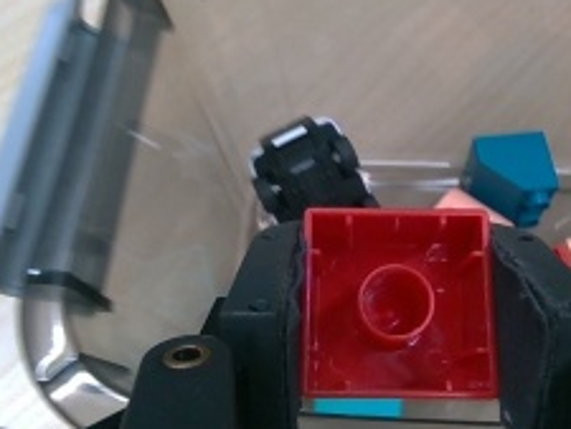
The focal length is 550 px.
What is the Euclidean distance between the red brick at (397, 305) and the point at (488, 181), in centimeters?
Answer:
~14.8 centimeters
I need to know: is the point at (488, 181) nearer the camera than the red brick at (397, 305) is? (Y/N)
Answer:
N
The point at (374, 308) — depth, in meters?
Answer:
~0.107 meters
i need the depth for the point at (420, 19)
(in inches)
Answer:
~12.1 inches
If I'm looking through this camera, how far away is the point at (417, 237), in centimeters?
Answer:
~11.3 centimeters
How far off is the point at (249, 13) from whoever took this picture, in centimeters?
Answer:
~20.5 centimeters
